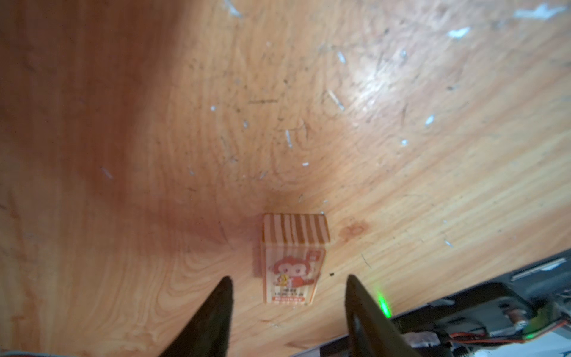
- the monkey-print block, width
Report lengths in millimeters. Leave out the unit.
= 27
